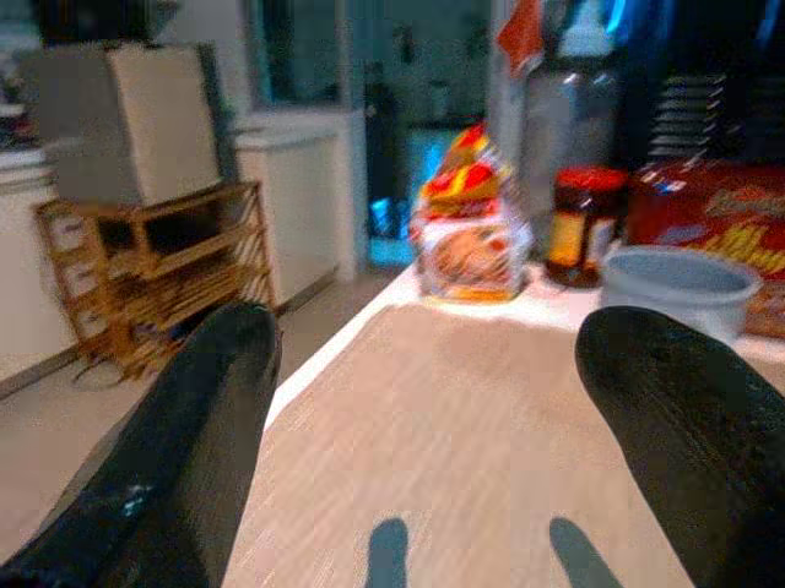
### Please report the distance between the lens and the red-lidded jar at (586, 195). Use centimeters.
43.9 centimeters

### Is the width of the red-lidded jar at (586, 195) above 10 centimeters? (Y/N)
N

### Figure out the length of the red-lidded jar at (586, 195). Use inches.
4.4 inches

